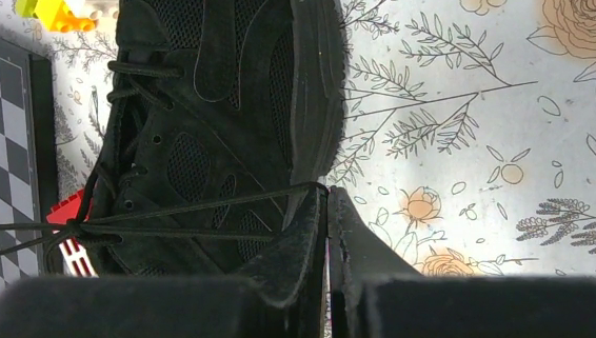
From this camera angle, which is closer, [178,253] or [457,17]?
[457,17]

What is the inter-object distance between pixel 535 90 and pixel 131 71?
0.566 feet

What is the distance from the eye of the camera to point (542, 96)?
178mm

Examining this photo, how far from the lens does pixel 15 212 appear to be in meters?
0.447

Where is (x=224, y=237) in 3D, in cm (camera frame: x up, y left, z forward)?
(-3.1, 3.3, 21.3)

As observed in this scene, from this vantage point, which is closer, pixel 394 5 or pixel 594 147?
pixel 594 147

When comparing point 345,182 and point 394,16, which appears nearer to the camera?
point 394,16

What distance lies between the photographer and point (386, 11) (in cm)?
20.6

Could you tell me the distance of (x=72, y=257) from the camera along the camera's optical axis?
0.380 metres

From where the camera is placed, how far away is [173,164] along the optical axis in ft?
0.663

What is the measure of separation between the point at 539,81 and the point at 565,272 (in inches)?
3.34

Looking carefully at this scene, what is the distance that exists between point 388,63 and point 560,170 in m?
0.089

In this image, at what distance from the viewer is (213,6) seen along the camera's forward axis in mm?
190

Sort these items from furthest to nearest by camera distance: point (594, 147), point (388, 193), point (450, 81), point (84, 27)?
point (84, 27), point (388, 193), point (450, 81), point (594, 147)

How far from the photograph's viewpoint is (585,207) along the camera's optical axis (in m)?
0.181

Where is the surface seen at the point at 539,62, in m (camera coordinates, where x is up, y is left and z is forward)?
(0.043, -0.098, 0.175)

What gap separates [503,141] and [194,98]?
13.6cm

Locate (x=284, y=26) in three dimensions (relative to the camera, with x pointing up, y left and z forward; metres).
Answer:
(0.062, 0.006, 0.197)

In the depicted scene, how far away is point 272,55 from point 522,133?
4.47 inches

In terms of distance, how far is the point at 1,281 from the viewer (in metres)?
0.519

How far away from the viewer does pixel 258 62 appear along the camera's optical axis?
0.199 m

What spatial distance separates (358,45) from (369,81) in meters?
0.018

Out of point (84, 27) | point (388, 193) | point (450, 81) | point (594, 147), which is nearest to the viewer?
point (594, 147)
